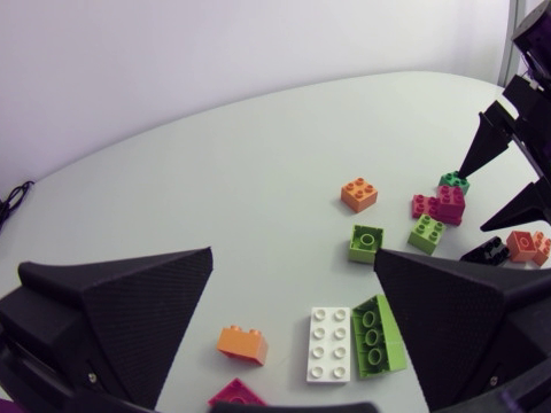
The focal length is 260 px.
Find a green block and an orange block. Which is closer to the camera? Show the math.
Green block: at (379, 343), depth ≈ 16.2 cm
Orange block: at (358, 194), depth ≈ 28.6 cm
Compare the depths: 16.2 < 28.6
Answer: green block
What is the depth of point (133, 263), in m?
0.064
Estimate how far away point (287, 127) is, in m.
0.460
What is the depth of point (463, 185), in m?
0.287
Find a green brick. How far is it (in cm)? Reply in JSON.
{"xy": [425, 235], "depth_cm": 23.8}
